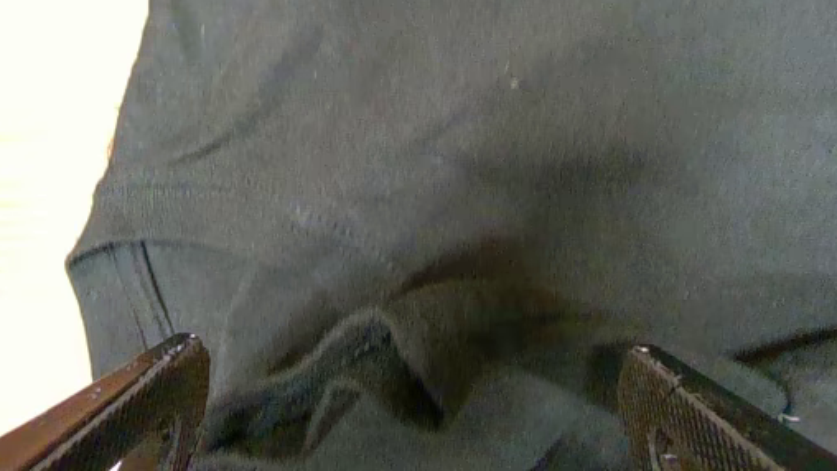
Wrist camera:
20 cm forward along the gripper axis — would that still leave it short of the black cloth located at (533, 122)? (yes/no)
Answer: no
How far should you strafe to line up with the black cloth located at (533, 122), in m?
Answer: Estimate: 0.034 m to the right.
